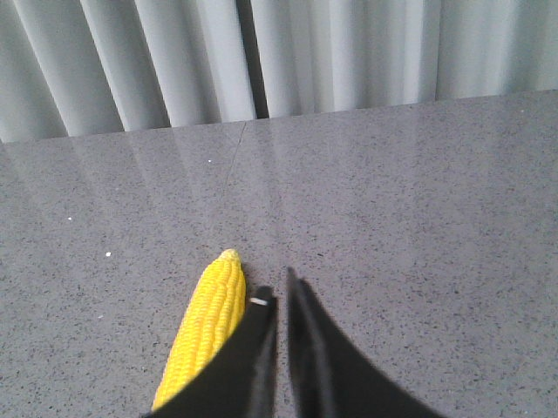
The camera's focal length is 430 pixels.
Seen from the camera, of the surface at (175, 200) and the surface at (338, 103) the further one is the surface at (338, 103).
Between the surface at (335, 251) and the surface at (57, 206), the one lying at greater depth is the surface at (57, 206).
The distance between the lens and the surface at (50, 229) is 53.1 cm.
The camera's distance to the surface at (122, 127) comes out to 79.6 cm.
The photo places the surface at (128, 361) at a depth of 35.0 cm.
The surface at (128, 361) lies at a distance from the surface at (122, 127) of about 54.3 cm.
